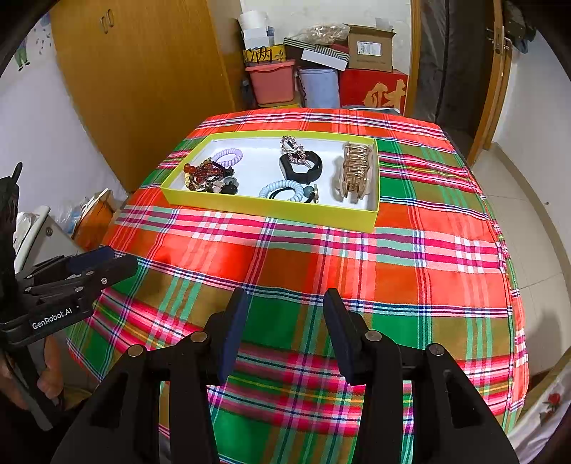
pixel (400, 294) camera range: 0.176 metres
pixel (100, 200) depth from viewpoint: 0.694 metres
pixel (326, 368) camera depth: 0.150 metres
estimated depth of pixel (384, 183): 0.263 metres
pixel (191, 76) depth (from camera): 0.589 metres
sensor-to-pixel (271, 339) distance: 0.170 metres
